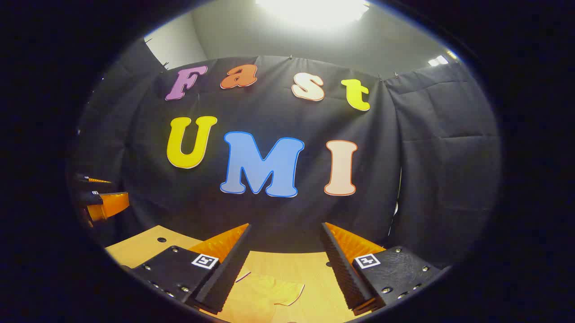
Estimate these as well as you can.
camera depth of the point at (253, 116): 68.2 cm
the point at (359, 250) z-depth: 8.0 cm
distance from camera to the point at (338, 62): 91.7 cm
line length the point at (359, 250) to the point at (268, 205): 58.5 cm
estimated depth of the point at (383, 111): 77.3 cm
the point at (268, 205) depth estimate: 63.1 cm
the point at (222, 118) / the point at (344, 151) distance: 66.1 cm
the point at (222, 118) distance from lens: 66.3 cm
